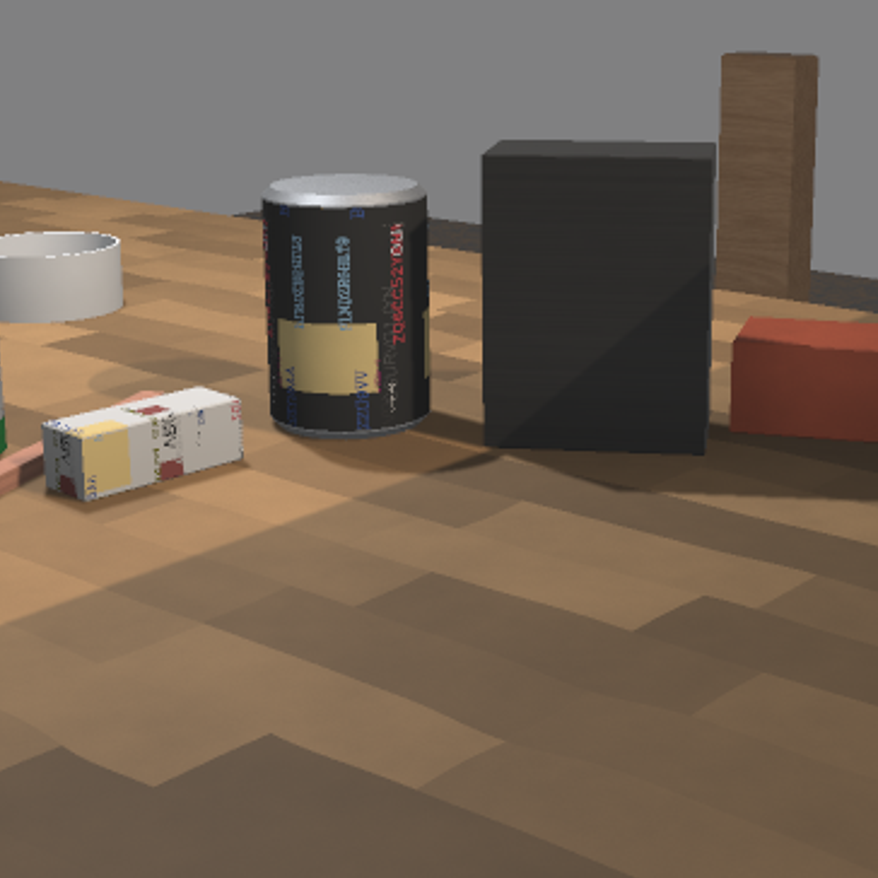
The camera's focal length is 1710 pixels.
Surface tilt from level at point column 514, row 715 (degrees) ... 0
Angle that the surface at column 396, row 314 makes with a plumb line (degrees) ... 0
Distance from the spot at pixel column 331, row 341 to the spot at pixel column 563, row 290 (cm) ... 11
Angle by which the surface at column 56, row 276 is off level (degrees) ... 90
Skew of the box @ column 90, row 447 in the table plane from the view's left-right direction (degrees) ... 44
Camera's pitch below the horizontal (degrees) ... 17
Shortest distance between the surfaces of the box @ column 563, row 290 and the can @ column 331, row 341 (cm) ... 3
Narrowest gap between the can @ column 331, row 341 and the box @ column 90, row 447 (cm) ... 4
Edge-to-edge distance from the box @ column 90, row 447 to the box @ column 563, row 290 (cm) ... 10
